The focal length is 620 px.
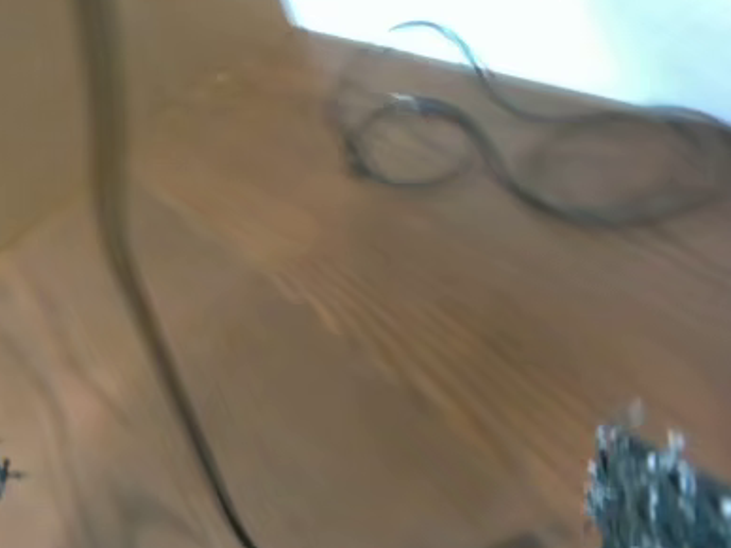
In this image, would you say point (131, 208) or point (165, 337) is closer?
point (165, 337)

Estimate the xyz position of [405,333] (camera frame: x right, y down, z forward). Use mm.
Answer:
(30, 48, 507)

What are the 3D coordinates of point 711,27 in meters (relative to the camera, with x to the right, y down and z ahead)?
(0.261, -0.188, 0.512)

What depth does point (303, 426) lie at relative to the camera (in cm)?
47.2

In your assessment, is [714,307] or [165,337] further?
[165,337]

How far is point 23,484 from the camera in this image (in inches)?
19.87

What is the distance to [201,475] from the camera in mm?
467

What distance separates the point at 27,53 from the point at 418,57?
48.6 cm

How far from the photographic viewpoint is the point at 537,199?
0.56 metres

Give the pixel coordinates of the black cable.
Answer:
(163, 367)

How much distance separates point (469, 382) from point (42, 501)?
370mm

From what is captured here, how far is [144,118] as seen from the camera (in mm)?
845

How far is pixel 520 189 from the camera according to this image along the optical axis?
1.894 feet

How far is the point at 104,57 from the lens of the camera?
773 mm

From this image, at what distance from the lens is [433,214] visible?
0.59 meters

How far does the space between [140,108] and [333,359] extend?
537 mm

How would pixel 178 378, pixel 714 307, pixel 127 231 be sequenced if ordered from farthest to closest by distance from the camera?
pixel 127 231 > pixel 178 378 > pixel 714 307

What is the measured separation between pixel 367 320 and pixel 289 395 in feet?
0.30
